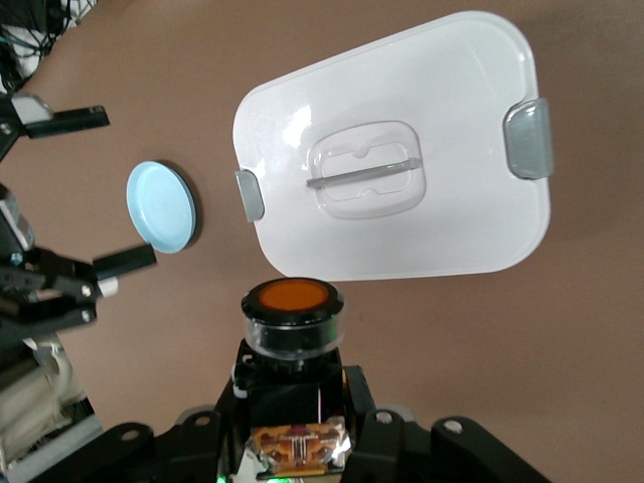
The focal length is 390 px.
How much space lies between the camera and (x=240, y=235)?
28.48 inches

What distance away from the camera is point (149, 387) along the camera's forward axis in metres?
1.031

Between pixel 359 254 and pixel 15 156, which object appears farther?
pixel 15 156

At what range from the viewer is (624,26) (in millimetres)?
398

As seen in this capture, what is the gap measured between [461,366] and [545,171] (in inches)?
14.29

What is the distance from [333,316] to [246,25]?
60.4 cm

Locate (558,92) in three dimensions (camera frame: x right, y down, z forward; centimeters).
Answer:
(26.7, -17.2, 43.8)

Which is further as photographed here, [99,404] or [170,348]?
[99,404]

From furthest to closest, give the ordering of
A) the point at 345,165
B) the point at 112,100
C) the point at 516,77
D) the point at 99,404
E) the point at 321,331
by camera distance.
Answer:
the point at 99,404, the point at 112,100, the point at 345,165, the point at 516,77, the point at 321,331

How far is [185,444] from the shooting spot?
10.3cm

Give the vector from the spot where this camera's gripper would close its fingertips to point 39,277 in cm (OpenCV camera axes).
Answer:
(-18.5, -3.6, 10.1)

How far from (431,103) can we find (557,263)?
0.283m

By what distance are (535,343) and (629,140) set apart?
27.6cm

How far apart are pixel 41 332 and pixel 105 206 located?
2.308 ft

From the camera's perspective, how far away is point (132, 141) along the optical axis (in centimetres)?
78.8

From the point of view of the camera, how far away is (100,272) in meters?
0.302

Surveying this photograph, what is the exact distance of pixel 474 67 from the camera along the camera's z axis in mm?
332

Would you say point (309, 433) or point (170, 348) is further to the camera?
point (170, 348)

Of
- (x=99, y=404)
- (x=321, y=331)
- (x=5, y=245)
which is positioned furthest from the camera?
(x=99, y=404)

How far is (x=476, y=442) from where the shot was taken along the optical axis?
0.335ft

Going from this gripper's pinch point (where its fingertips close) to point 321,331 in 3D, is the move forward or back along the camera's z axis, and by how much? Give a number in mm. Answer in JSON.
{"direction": "back", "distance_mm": 42}

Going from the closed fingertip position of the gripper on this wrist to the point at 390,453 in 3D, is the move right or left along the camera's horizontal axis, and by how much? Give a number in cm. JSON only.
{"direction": "right", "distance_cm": 2.7}

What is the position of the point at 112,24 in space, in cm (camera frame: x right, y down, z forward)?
(-39.8, -41.0, 72.4)

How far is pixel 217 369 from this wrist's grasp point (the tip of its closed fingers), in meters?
0.777

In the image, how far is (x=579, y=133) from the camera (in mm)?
441

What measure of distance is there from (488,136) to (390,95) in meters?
0.099

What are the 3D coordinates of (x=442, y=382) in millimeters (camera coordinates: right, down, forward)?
(187, 222, 615)
